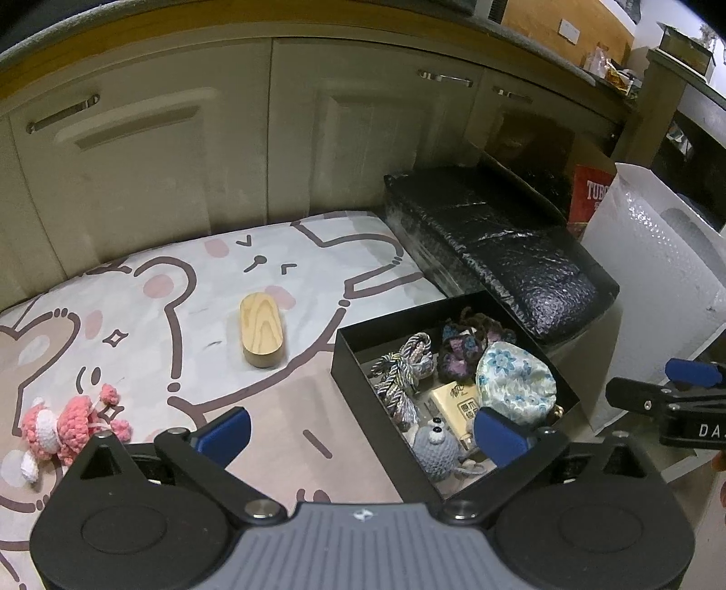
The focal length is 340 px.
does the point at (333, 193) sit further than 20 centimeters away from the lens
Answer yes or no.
Yes

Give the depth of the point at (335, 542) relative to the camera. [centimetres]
~5.2 centimeters

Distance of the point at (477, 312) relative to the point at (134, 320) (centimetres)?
~42.4 centimeters

